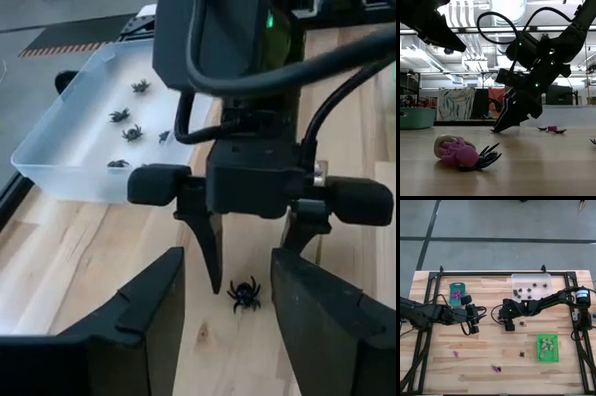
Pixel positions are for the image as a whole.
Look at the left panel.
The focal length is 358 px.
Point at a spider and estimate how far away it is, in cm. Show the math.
Location: (243, 294)
Edges: (229, 295), (259, 292)
Apparent size = √((259 - 229)² + (295 - 292)²) = 30 px
Physical size ≈ 2.5 cm
Depth = focal length × physical size / apparent size = 358 × 2.5 / 30 = 29.8 cm
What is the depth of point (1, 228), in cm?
42.0
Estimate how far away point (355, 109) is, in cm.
40.5
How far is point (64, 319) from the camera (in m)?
0.323
